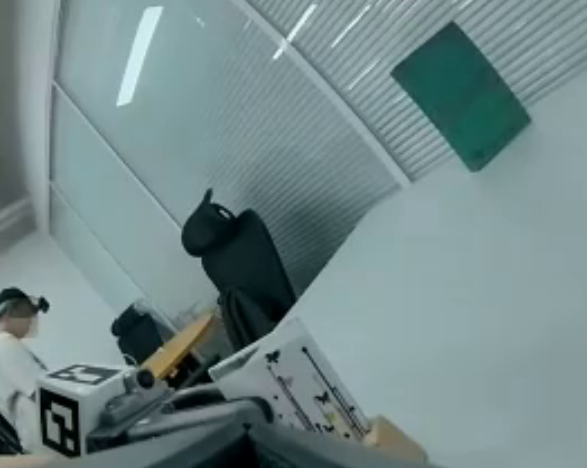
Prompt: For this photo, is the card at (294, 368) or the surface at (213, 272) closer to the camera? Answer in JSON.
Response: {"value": "card at (294, 368)"}

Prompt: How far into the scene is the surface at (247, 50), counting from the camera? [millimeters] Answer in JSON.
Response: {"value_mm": 1036}

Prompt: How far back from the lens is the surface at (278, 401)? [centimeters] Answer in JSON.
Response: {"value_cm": 21.3}

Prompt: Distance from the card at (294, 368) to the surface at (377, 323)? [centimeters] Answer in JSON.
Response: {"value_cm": 27.7}

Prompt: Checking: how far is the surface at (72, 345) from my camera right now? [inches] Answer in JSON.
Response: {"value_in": 120.9}

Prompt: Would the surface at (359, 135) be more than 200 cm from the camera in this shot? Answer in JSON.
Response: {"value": false}

